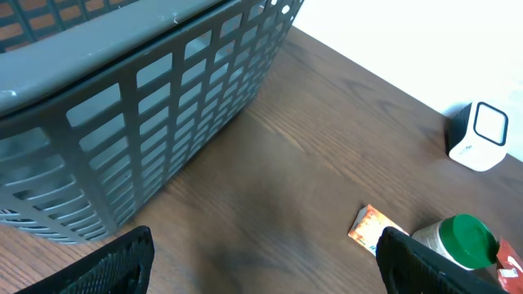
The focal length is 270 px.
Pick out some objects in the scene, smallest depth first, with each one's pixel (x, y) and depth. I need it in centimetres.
1. gray plastic basket: [98, 113], 12.4 cm
2. green-lidded white jar: [463, 239], 32.9 cm
3. small orange white box: [369, 224], 36.4 cm
4. white cube device: [477, 135], 50.4 cm

